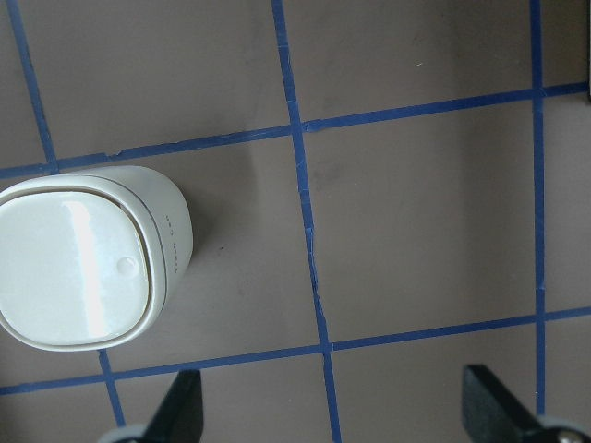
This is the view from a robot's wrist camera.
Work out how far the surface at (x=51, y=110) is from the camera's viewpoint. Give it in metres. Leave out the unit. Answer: 0.408
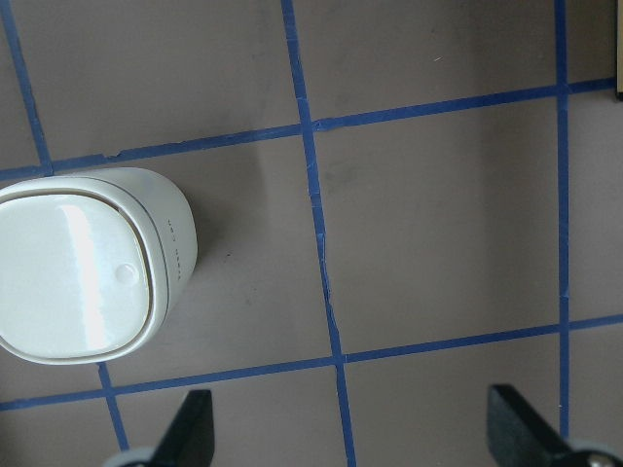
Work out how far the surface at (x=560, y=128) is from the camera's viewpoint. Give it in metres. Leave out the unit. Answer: 0.420
